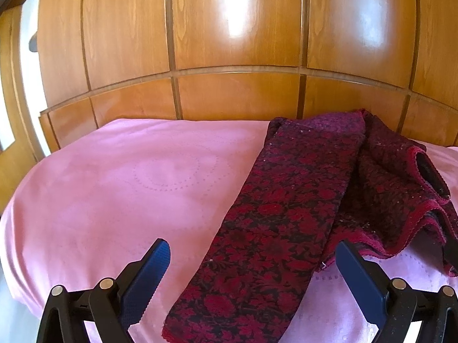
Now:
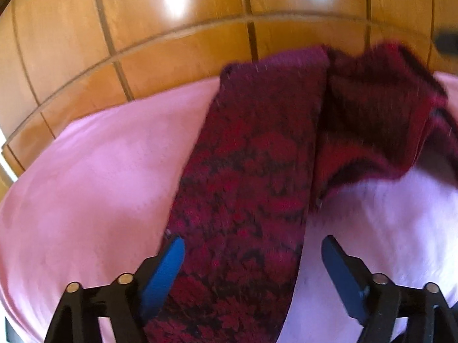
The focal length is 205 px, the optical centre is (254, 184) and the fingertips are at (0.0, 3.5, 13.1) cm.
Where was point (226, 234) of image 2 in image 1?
[256, 274]
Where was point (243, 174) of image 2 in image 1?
[276, 235]
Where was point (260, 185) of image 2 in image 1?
[286, 247]
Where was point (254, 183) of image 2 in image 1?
[282, 244]
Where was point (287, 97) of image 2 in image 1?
[321, 171]
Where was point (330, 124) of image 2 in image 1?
[350, 201]
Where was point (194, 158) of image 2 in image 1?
[238, 207]
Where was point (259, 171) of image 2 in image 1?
[288, 237]
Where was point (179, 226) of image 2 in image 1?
[218, 257]
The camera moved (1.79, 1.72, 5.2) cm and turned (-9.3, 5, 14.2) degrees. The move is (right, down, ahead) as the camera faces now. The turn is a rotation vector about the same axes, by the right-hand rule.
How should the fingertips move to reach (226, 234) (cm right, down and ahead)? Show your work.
Match in image 1: (256, 274)
Lens distortion: too large to triangulate
Depth by eye ≈ 13.1 cm
Right of the camera = (x - centre x) · depth / focal length = (226 - 254) · 13.1 / 205 = -1.8 cm
Down from the camera = (y - centre y) · depth / focal length = (234 - 184) · 13.1 / 205 = 3.2 cm
Offset = (right, down, depth) - fingertips = (-1.8, 3.2, 13.1) - (0.0, 3.5, 13.1) = (-1.8, -0.3, 0.0) cm
Would closing now pinch that exact spot? yes
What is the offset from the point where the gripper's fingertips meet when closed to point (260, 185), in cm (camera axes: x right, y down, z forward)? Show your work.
Match in image 1: (286, 247)
Lens distortion: too large to triangulate
Depth by eye ≈ 15.1 cm
Right of the camera = (x - centre x) · depth / focal length = (260 - 254) · 15.1 / 205 = 0.4 cm
Down from the camera = (y - centre y) · depth / focal length = (185 - 184) · 15.1 / 205 = 0.1 cm
Offset = (right, down, depth) - fingertips = (0.4, 0.1, 15.1) - (0.0, 3.5, 13.1) = (0.4, -3.4, 2.0) cm
Would closing now pinch that exact spot? no
